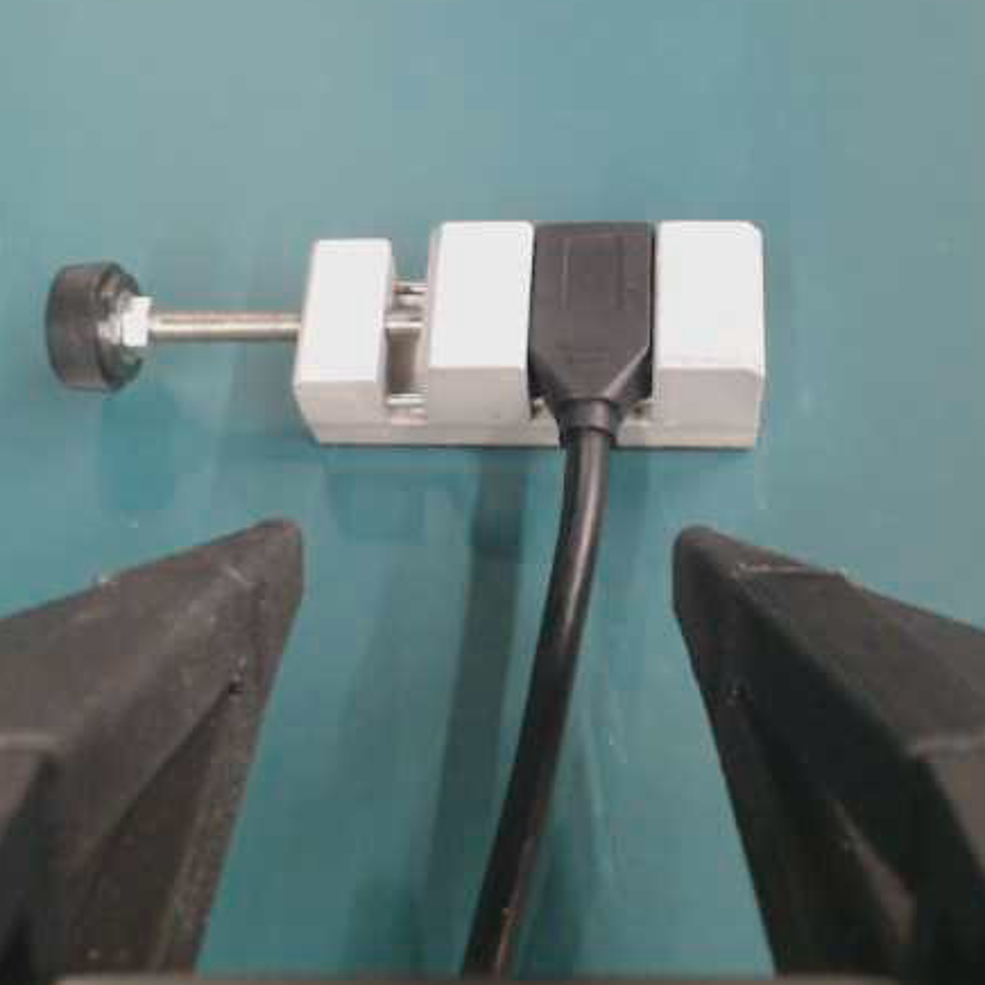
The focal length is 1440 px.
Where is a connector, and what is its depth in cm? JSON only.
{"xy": [592, 290], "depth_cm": 18.6}
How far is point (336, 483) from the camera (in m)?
0.20
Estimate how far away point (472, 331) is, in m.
0.18
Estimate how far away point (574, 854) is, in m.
0.17
